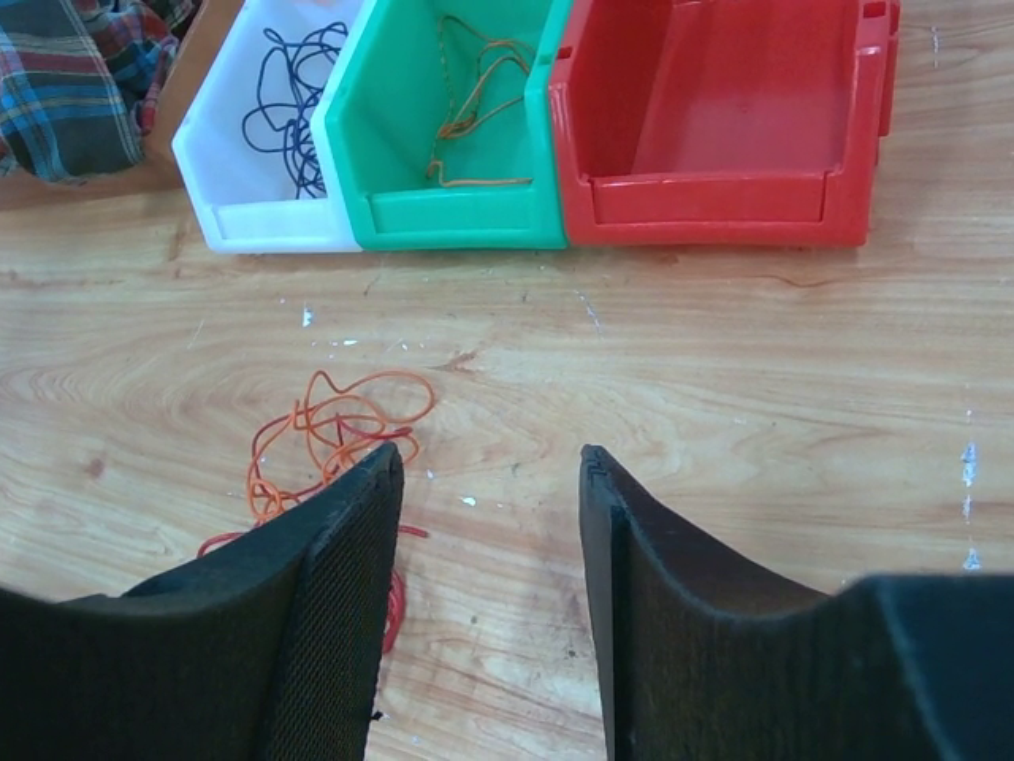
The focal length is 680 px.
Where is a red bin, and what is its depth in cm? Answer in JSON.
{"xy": [720, 95], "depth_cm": 33.4}
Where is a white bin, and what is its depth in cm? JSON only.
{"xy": [257, 221], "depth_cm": 39.1}
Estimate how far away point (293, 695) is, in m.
0.079
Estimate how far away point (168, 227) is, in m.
0.507
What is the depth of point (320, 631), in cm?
9.0
